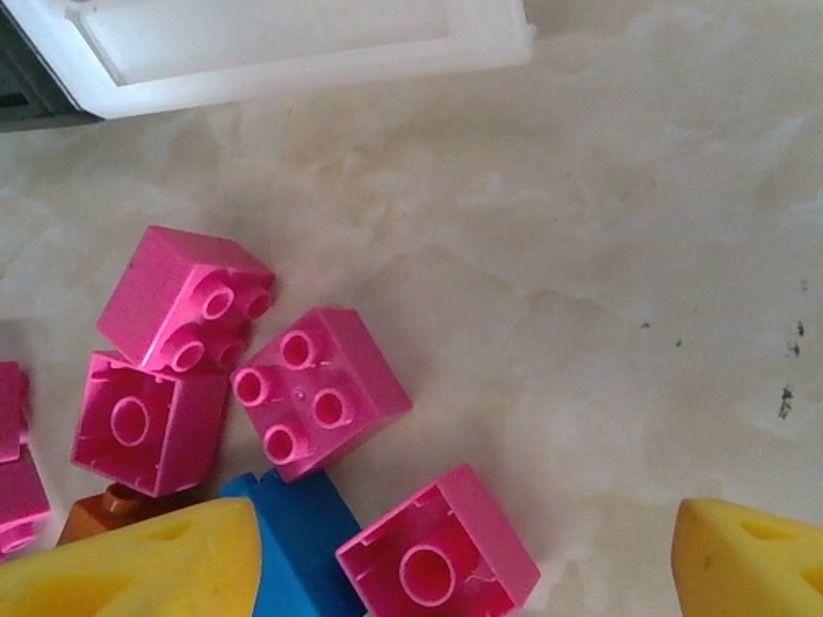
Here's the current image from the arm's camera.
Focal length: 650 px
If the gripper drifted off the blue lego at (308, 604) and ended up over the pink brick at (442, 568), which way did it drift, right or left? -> right
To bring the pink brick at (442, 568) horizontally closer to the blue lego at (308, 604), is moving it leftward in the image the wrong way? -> no
